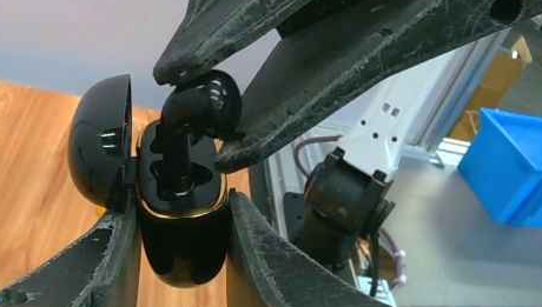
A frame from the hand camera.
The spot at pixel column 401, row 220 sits 753 mm from the camera.
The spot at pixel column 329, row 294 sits 81 mm from the camera.
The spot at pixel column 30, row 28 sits 742 mm from the camera.
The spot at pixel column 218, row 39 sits 103 mm from the camera.
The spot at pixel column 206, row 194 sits 119 mm from the camera.
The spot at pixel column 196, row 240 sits 119 mm from the camera.
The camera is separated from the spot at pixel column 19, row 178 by 589 mm.
